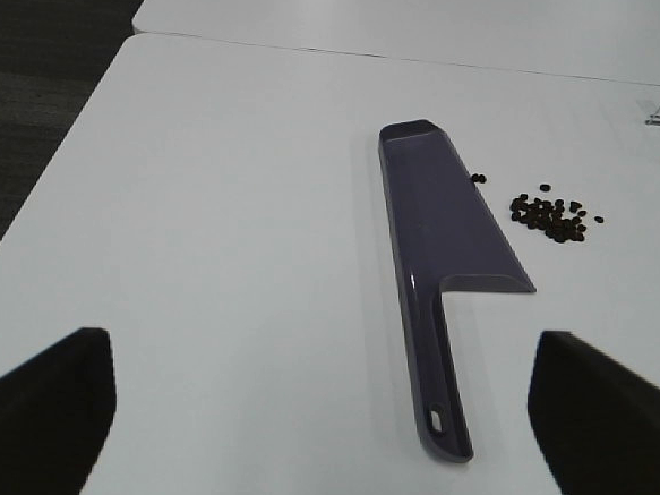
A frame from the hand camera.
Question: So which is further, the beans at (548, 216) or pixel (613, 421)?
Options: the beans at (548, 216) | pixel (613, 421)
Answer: the beans at (548, 216)

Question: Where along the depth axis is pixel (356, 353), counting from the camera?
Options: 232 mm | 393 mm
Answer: 393 mm

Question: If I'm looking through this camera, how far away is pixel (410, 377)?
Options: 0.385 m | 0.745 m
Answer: 0.385 m

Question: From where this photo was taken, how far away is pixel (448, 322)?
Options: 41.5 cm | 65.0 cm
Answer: 41.5 cm

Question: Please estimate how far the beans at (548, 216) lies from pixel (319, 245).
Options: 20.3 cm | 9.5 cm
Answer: 20.3 cm

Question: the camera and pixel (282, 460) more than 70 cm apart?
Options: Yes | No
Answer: No

